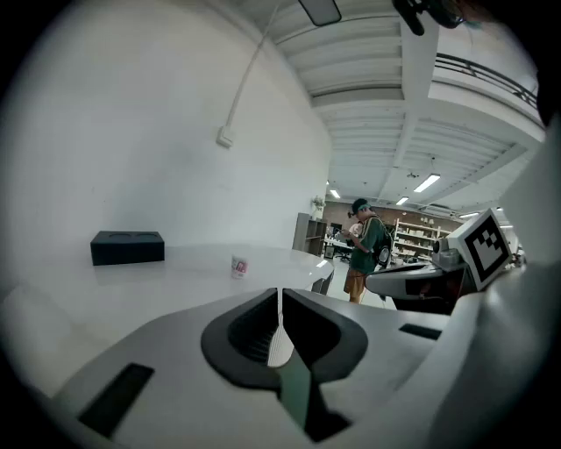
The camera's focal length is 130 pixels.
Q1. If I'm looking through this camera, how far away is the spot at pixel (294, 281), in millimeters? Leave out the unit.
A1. 429

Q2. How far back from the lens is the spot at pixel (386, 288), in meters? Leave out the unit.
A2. 0.131

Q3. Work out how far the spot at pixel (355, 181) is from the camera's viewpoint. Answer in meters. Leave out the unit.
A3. 3.506

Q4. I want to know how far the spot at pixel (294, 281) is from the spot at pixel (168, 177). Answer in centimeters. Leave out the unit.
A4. 63.2

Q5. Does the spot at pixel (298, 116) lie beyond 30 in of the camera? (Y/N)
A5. Y

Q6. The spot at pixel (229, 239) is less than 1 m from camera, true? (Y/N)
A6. Y

